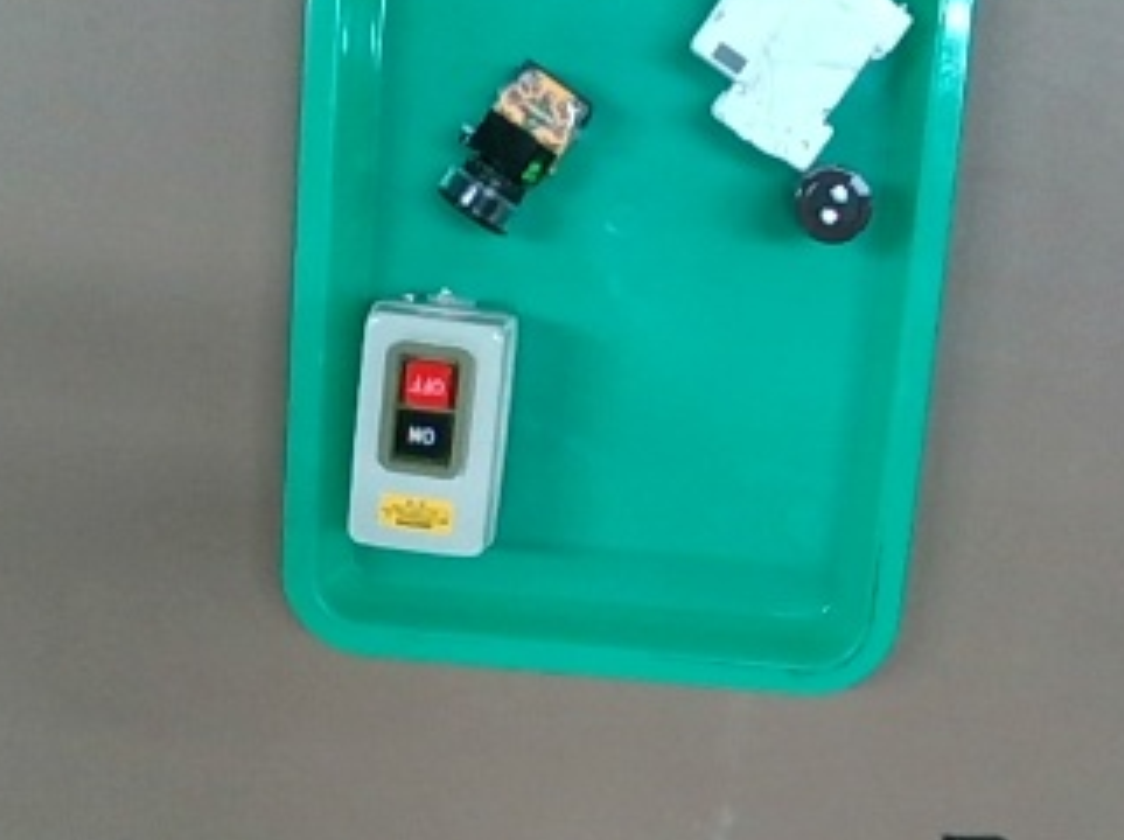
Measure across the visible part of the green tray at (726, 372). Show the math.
Real size ≈ 26.0 cm
Opposite edges: (300, 244), (938, 301)
Size in pixels = √((938 − 300)² + (301 − 244)²) = 641 px
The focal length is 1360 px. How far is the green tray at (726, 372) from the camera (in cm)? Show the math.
Depth = focal length × real size ÷ size in pixels = 1360 × 26.0 ÷ 641 = 55.2 cm
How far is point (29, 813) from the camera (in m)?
0.630
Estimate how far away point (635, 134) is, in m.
0.567
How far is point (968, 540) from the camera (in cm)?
59.7
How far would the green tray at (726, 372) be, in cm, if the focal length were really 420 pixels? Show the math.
Depth = focal length × real size ÷ size in pixels = 420 × 26.0 ÷ 641 = 17.0 cm
